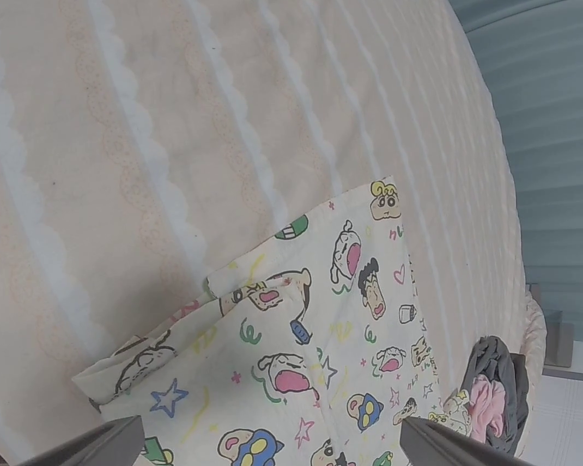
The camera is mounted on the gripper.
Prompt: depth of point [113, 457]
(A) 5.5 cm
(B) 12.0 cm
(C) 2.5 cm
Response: A

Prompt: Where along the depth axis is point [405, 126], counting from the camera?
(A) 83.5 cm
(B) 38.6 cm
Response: B

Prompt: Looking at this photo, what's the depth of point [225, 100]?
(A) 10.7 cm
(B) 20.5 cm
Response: B

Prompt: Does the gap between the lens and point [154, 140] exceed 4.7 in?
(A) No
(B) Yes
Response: B

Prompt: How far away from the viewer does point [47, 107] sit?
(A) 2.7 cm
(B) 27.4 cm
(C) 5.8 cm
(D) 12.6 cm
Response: D

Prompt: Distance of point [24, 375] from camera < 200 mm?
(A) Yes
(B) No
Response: A

